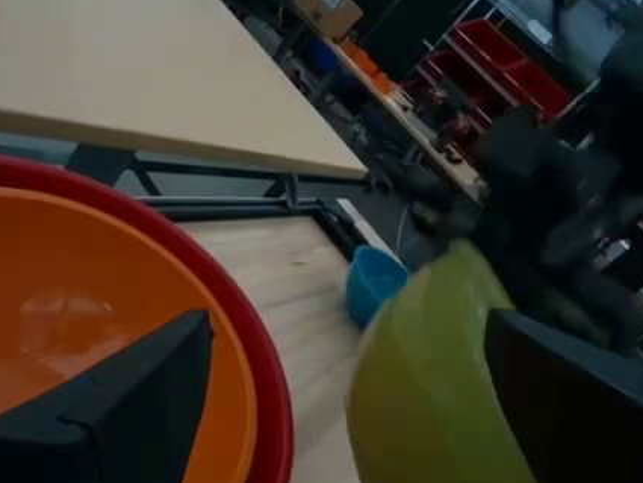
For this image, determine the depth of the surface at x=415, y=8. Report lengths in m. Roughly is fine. 3.7
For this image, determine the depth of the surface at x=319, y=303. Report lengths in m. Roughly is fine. 0.6
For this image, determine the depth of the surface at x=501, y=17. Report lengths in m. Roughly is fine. 3.6
